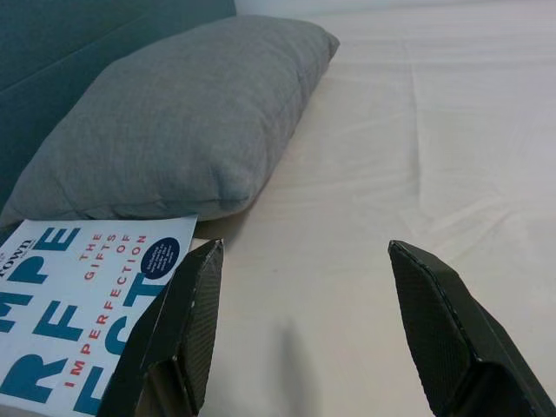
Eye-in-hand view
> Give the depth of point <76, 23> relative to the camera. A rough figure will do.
Approximately 38 centimeters
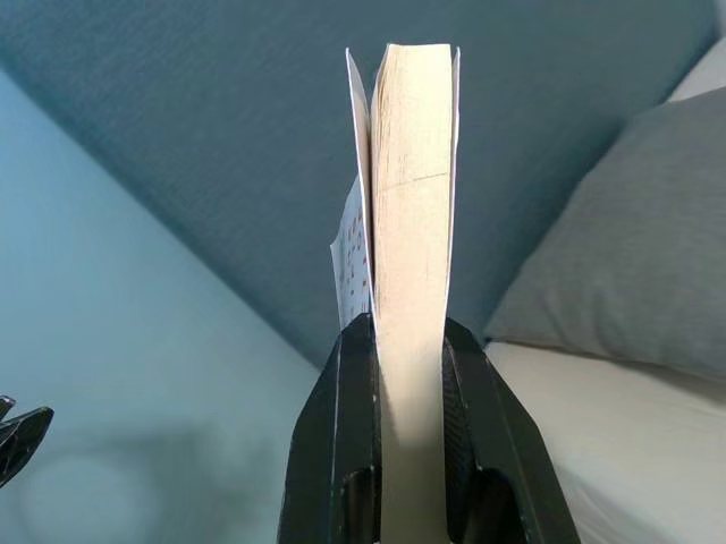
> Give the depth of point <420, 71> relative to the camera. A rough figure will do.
Approximately 10 centimeters
